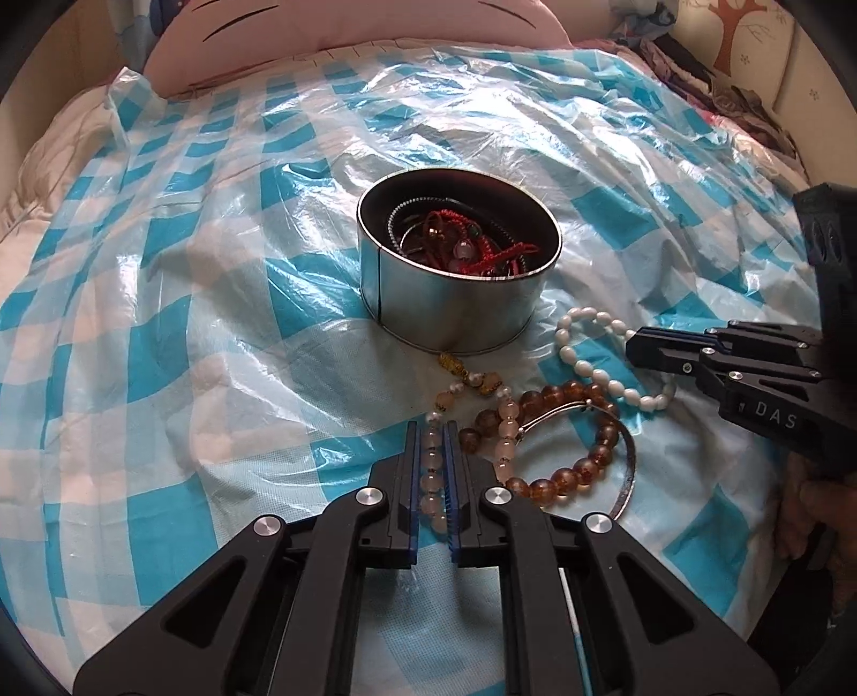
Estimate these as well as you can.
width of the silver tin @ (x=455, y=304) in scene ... 8.4 cm.
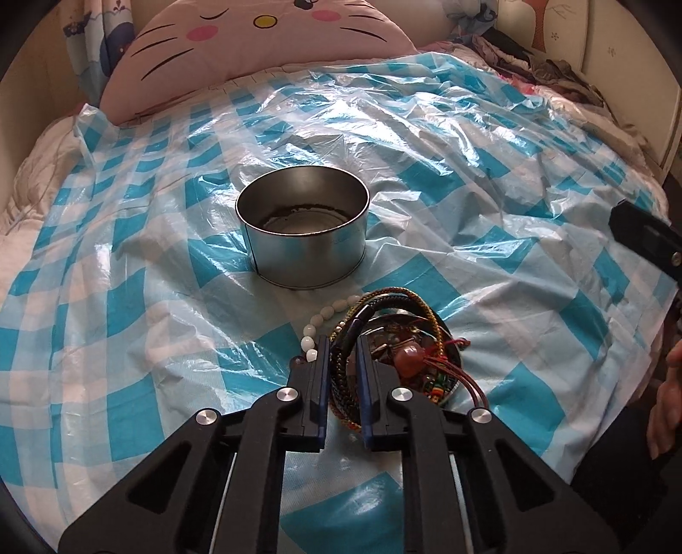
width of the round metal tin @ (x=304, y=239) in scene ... 8.2 cm.
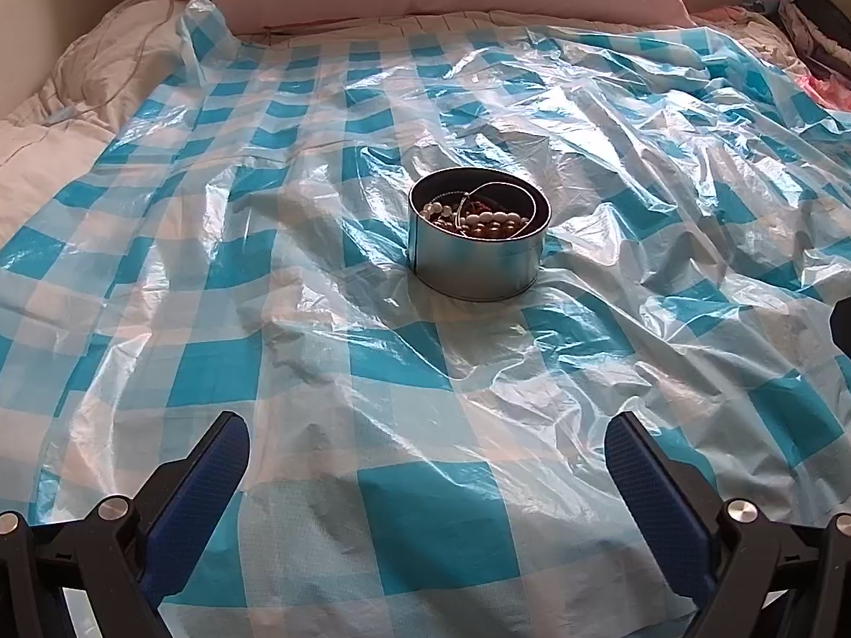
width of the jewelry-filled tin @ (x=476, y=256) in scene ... 8.9 cm.
